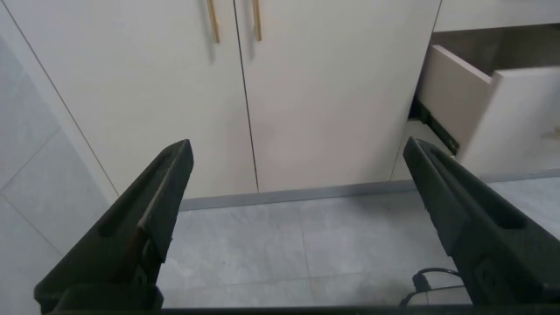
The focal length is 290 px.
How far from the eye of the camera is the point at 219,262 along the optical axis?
80.7cm

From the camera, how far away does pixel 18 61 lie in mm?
552

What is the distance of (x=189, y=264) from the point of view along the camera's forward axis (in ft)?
2.627

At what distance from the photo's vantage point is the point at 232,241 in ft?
2.836

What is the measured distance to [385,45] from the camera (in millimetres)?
612

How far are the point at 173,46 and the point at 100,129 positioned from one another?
28.4 cm

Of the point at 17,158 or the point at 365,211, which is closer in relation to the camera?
the point at 17,158

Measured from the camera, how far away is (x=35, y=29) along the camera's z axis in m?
0.523

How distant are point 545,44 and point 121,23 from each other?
0.942 meters

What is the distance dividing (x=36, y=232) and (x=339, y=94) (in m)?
0.710

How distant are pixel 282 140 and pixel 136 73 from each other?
37.3cm

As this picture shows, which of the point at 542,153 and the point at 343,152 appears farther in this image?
the point at 343,152

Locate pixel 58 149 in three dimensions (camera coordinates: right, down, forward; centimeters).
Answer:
(-50.3, -2.6, 63.7)

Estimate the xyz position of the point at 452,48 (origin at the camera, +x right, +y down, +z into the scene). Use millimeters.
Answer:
(406, -261, 652)

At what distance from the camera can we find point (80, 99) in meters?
0.618

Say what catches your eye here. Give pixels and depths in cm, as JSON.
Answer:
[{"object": "cabinet doors", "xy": [333, 88], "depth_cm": 66.9}, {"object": "drawer", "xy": [516, 106], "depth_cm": 49.8}]

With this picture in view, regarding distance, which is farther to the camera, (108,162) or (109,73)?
(108,162)

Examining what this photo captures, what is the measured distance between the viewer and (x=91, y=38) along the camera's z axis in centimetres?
54.3
